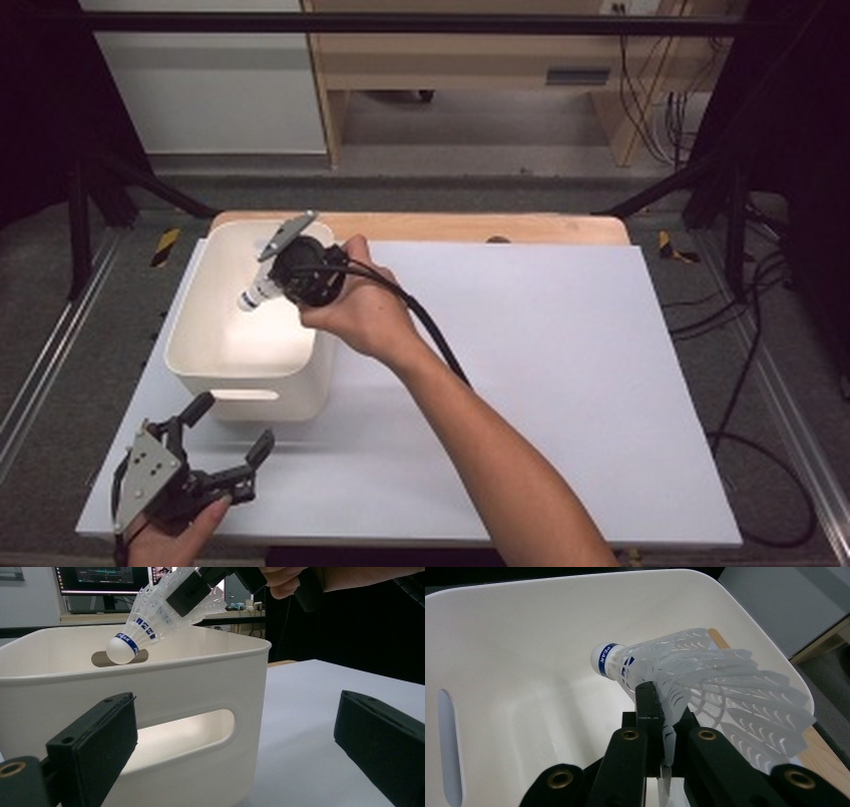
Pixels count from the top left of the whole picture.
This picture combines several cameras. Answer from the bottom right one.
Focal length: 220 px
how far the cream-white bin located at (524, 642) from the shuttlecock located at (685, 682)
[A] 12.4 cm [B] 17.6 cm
B
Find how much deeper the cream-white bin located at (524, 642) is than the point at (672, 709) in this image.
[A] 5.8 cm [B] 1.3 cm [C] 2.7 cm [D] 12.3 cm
D
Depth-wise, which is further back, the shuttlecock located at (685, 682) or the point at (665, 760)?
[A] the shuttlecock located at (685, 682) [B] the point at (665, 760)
A
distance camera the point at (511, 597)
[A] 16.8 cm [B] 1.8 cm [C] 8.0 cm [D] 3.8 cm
A
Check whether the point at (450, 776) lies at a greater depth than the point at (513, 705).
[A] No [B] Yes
A
